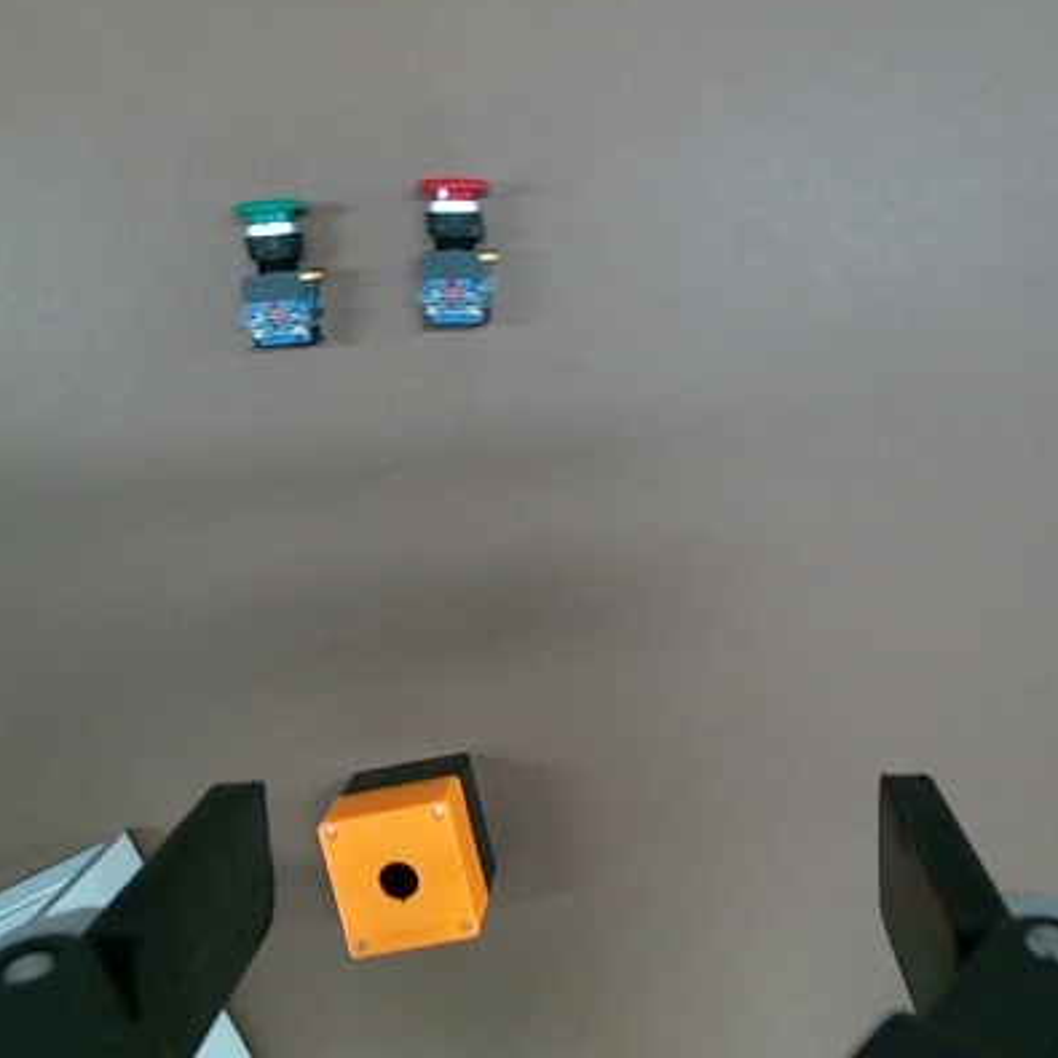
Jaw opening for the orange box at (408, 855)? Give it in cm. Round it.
9
